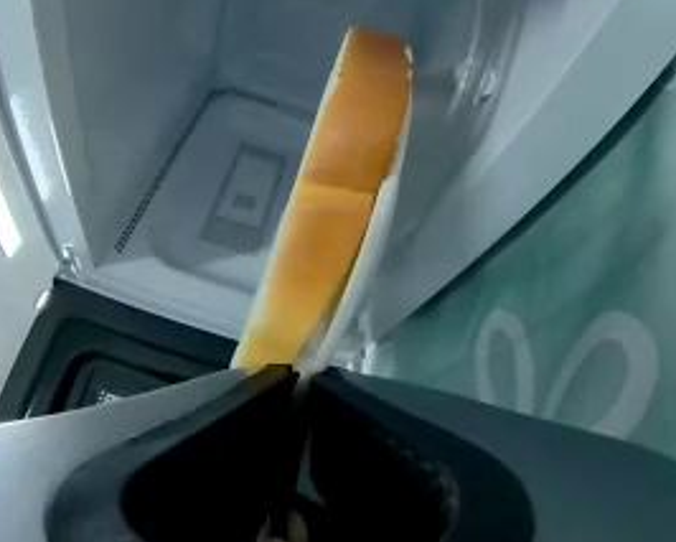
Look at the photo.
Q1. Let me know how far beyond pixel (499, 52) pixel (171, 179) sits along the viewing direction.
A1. around 18.0 cm

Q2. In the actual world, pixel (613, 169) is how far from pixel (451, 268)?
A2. around 8.7 cm

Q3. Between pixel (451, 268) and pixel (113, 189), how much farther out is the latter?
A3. around 5.2 cm

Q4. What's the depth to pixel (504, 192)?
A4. around 14.2 cm

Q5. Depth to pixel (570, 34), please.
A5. around 9.5 cm

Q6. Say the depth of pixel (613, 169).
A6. around 12.3 cm

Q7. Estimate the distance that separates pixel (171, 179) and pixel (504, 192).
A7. around 27.5 cm

